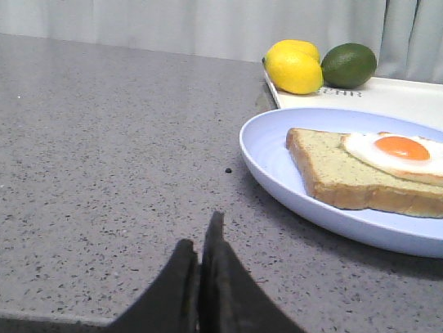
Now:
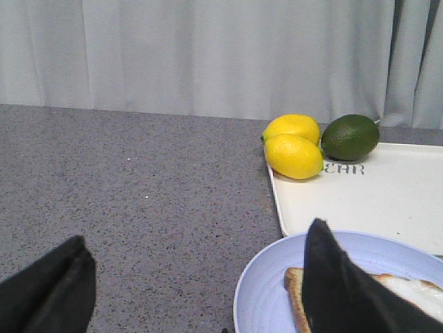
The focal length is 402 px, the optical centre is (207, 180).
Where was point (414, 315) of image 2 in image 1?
on the gripper
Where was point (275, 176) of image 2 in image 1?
[275, 91]
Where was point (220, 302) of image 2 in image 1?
[223, 155]
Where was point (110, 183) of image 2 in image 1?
[114, 85]
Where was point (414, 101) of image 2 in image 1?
[408, 50]
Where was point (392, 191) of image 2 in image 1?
[388, 108]
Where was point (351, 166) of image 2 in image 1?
[348, 91]
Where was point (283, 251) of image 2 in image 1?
[285, 120]
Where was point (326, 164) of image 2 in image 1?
[325, 87]
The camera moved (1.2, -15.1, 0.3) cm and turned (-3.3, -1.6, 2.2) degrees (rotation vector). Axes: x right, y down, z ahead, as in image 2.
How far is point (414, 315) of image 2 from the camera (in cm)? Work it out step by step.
Same point in image 1: it moves with the camera, so can't triangulate
Depth ≈ 7.5 cm
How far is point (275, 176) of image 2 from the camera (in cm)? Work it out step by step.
Same point in image 1: (275, 91)
Lens distortion: small
Corrected for the turn = (275, 91) rotated by (3.3, 1.6, -2.2) degrees = (284, 63)
Shift in y = 63 - 176 = -113 px
Pixels from centre = 63 - 180 = -117 px
Depth = (focal length × move down - pixels from centre × move ahead) / shift = (402 × (-15.1) - (-117) × 0.3) / (-113) = (-6070.2 - (-35.1)) / (-113) = -6035.1 / (-113) = 53.4 cm
